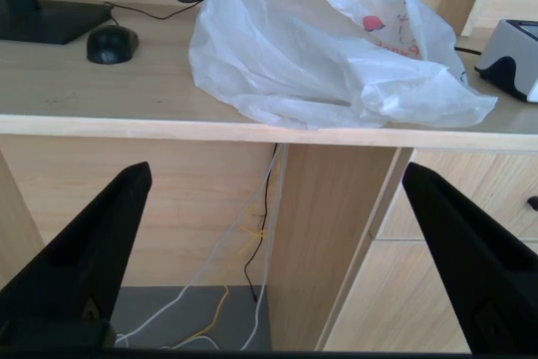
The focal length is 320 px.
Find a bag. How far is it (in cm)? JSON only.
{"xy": [325, 60], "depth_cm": 23.7}
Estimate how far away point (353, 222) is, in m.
0.45
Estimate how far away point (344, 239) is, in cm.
48.6
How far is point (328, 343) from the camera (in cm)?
56.7
